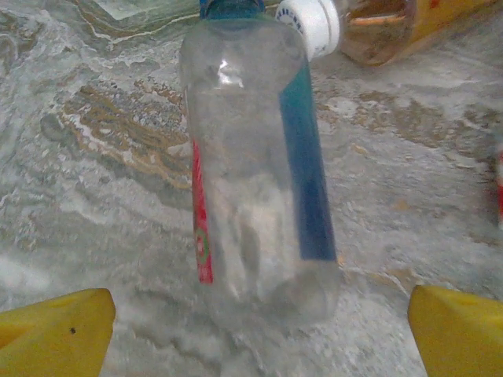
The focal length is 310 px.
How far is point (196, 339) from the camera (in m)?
0.146
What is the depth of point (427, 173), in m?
0.179
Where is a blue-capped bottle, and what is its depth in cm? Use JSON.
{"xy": [268, 266], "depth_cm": 10.5}
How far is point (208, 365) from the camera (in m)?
0.144
